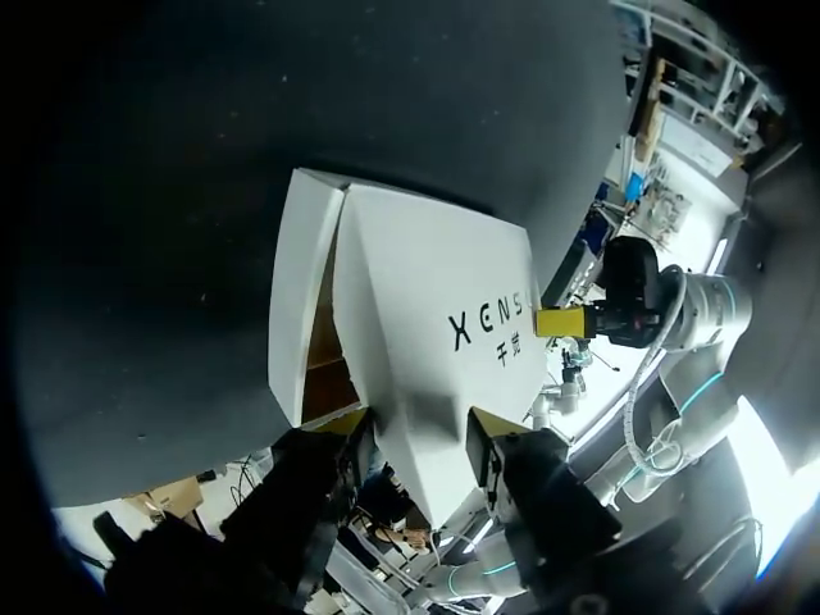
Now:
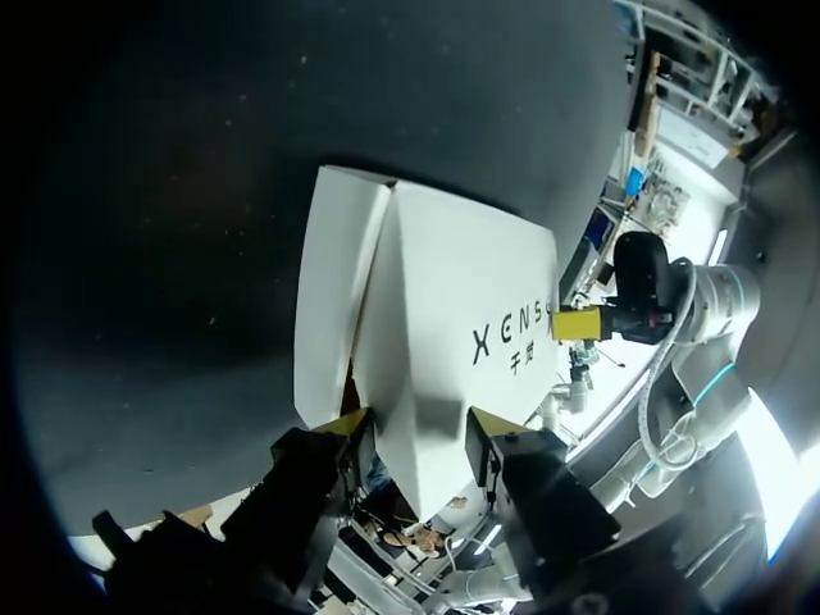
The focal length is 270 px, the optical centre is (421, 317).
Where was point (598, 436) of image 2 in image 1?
[590, 439]
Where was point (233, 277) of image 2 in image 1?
[224, 261]
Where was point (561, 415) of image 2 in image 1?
[552, 416]
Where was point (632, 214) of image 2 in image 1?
[632, 219]
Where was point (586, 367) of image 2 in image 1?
[578, 368]
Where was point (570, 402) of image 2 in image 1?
[561, 403]
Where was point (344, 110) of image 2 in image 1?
[318, 122]
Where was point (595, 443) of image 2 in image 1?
[586, 447]
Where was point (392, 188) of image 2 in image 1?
[346, 191]
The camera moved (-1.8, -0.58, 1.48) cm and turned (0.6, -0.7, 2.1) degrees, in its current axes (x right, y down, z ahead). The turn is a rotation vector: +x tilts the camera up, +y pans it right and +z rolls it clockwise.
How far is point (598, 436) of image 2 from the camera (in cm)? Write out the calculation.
Match in image 1: (590, 439)
Lens distortion: too large to triangulate
Depth by eye ≈ 365.8 cm
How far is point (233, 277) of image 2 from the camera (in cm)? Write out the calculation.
Match in image 1: (224, 261)
Lens distortion: too large to triangulate
Depth by eye ≈ 8.3 cm
